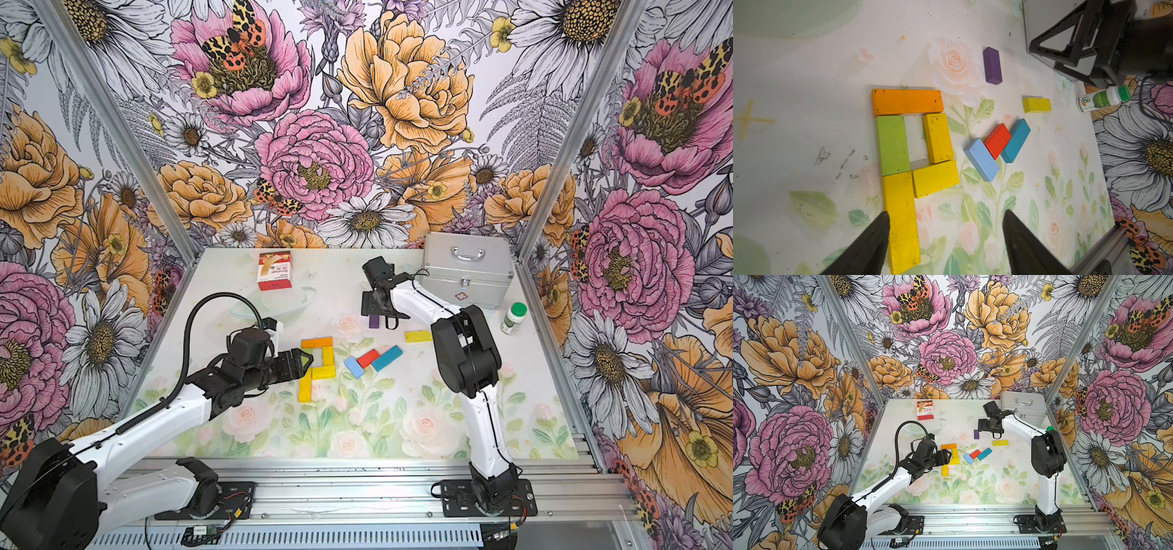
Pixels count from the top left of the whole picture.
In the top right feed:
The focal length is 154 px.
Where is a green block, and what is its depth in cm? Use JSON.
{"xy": [892, 145], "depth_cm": 16.9}
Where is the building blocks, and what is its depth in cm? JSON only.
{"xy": [908, 102], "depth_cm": 18.7}
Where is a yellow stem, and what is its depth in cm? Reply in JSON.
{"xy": [901, 221], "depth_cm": 16.0}
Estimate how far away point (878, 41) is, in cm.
19.6
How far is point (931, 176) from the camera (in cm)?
18.5
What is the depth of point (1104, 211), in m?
0.46
